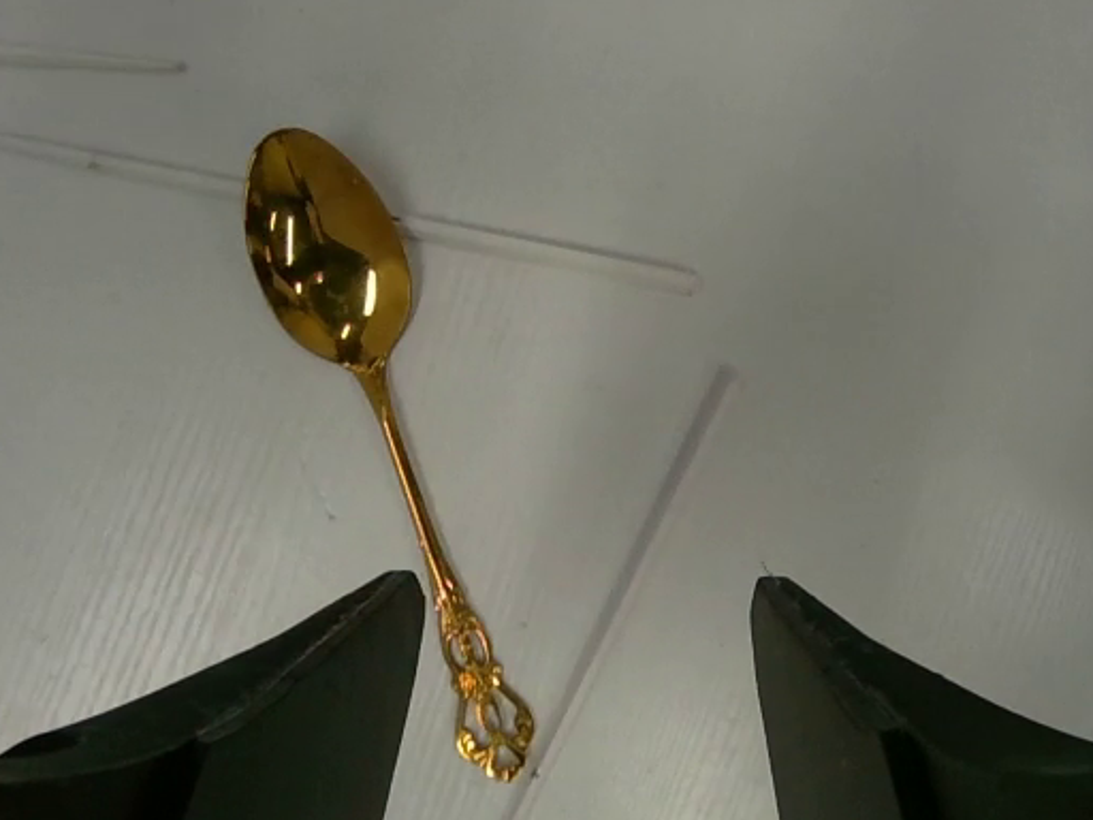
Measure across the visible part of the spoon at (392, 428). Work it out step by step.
Real size ≈ 20.2 cm
Opposite edges: (281, 131), (520, 769)
Apparent size = √((520 − 281)² + (769 − 131)²) = 681 px
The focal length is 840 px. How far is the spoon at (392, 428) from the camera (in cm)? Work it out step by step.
Distance = focal length × real size ÷ apparent size = 840 × 20.2 ÷ 681 = 24.9 cm
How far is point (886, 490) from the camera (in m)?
0.289
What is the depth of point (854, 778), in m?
0.086
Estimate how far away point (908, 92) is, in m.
0.281
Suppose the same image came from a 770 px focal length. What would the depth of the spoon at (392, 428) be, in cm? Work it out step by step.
Distance = focal length × real size ÷ apparent size = 770 × 20.2 ÷ 681 = 22.8 cm
